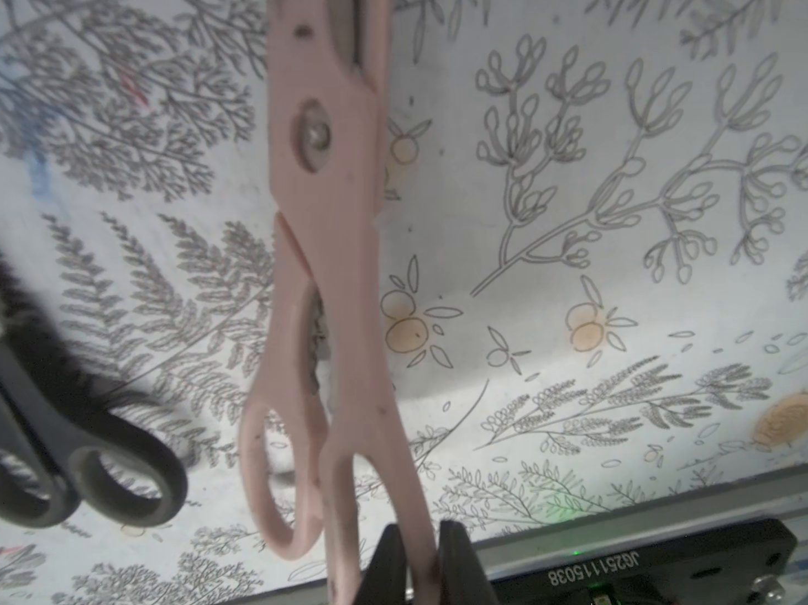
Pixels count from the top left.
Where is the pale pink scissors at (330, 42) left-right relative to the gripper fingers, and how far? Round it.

Something like 2 centimetres to the left.

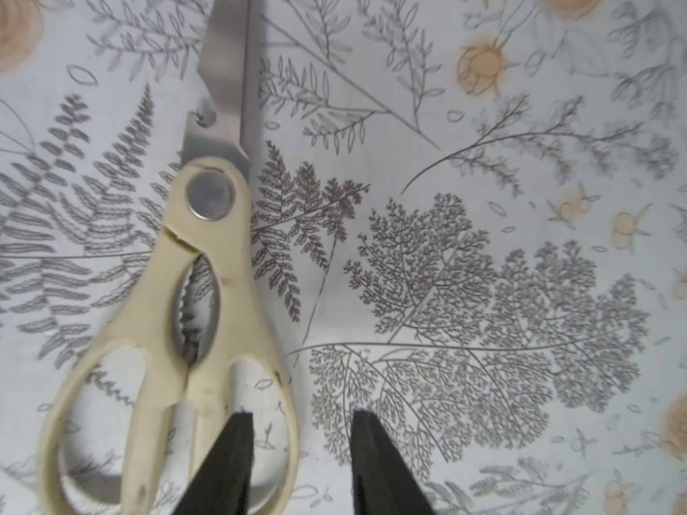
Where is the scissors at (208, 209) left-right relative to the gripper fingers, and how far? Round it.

Something like 3 centimetres to the left.

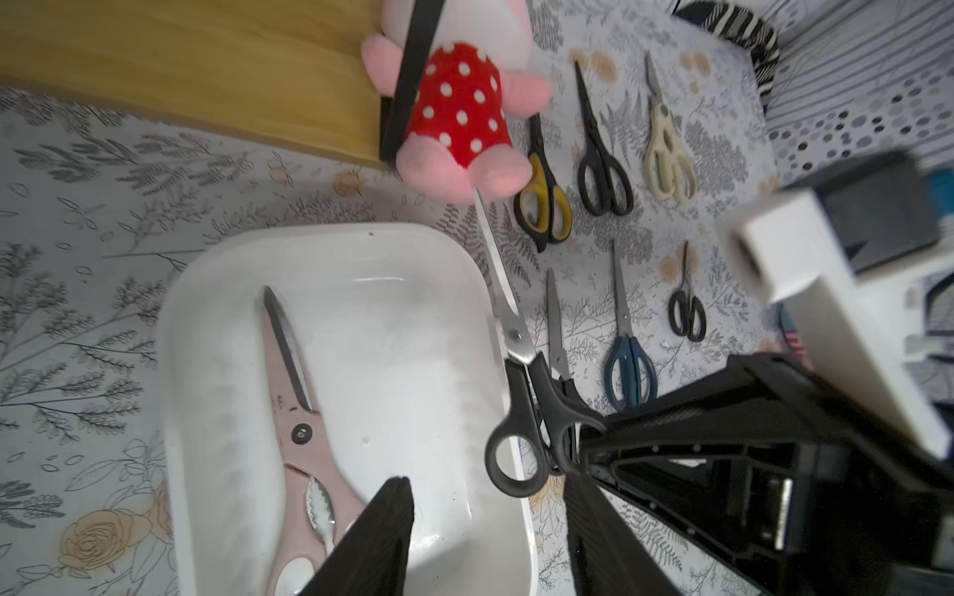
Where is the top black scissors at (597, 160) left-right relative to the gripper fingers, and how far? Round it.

Something like 13 centimetres to the right.

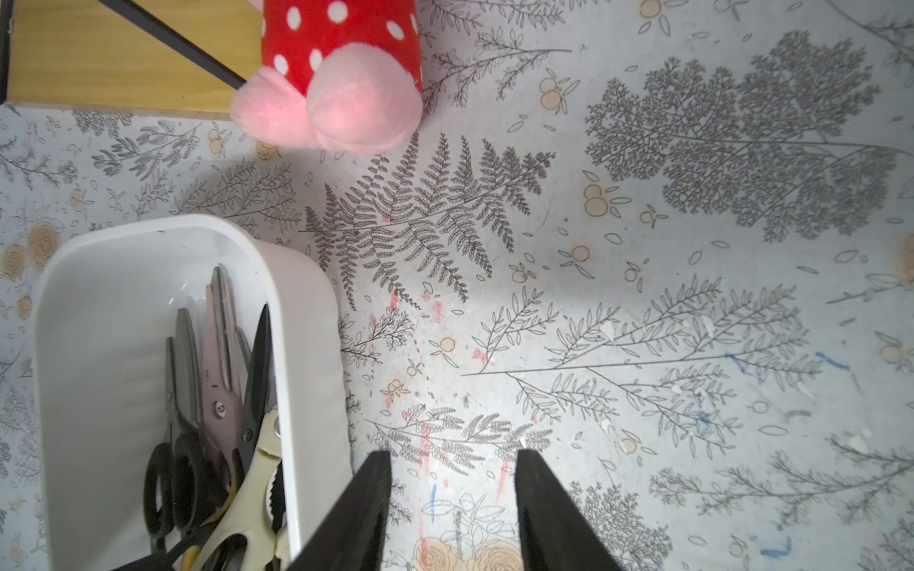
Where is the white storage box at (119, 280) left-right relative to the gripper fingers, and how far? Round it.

Something like 21 centimetres to the left.

